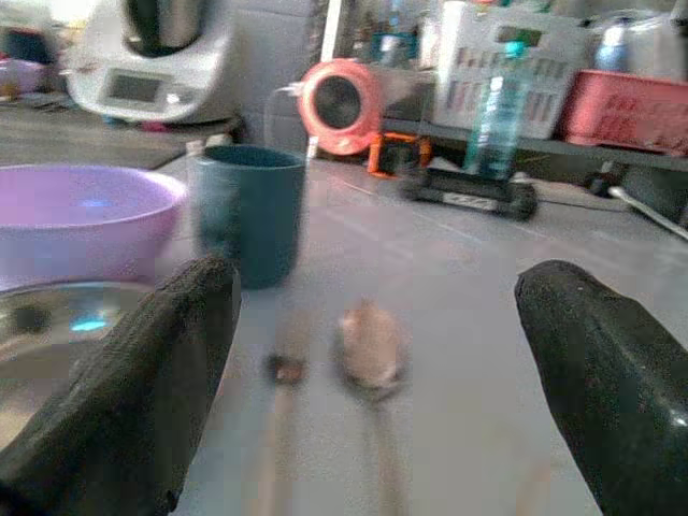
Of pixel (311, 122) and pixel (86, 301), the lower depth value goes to pixel (86, 301).
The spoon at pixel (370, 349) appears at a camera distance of 0.248 m.
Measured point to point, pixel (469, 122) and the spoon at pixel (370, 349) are 0.600 m apart.
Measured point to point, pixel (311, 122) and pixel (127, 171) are 0.425 m apart.
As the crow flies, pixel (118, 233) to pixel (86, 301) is 0.040 m.
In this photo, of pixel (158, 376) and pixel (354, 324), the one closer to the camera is pixel (158, 376).
